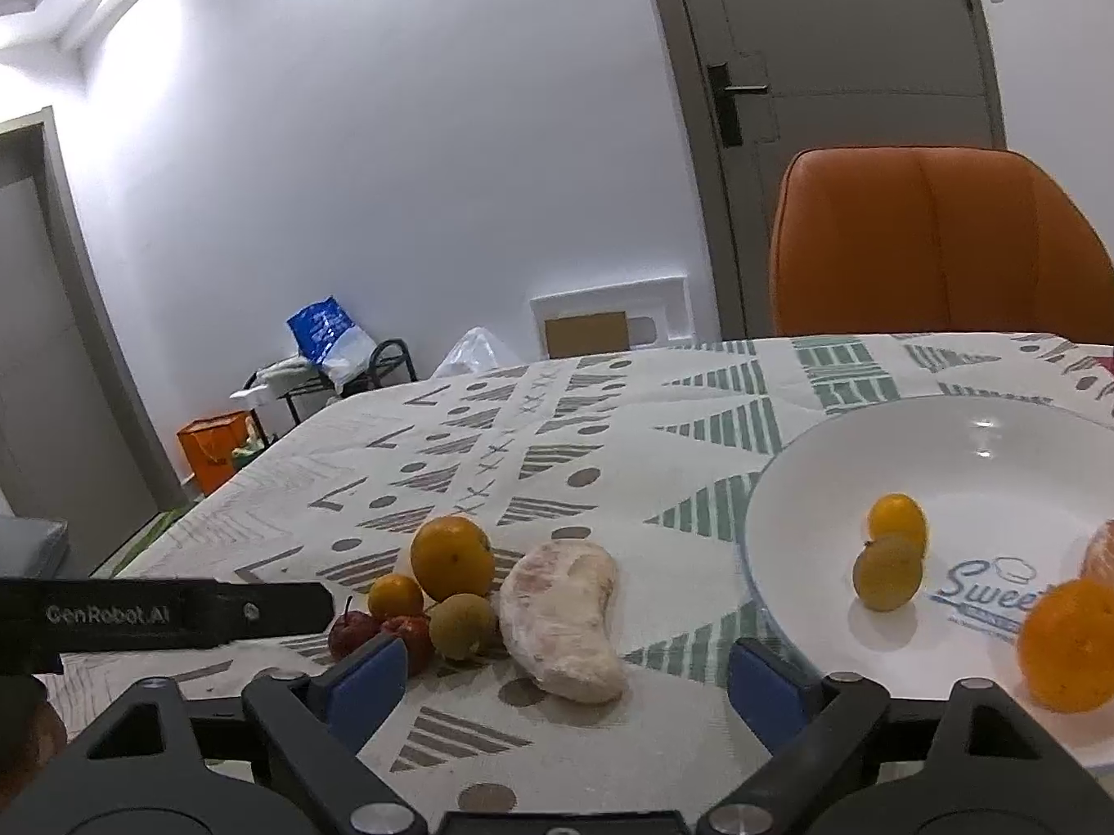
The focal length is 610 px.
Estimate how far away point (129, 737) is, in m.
0.068
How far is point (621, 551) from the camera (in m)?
0.274
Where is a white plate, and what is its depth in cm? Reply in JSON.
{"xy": [1016, 483], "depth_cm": 22.2}
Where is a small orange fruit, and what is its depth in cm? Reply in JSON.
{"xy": [393, 598], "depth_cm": 25.4}
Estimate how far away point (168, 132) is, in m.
1.683
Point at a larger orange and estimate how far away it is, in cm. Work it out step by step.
Pixel: (452, 557)
Edge pixels: (410, 563), (491, 552)
Span in pixels = √((491 − 410)² + (563 − 552)²) = 82 px
Actual span ≈ 3.5 cm
Depth = focal length × actual span ÷ span in pixels = 610 × 3.5 ÷ 82 = 26.0 cm
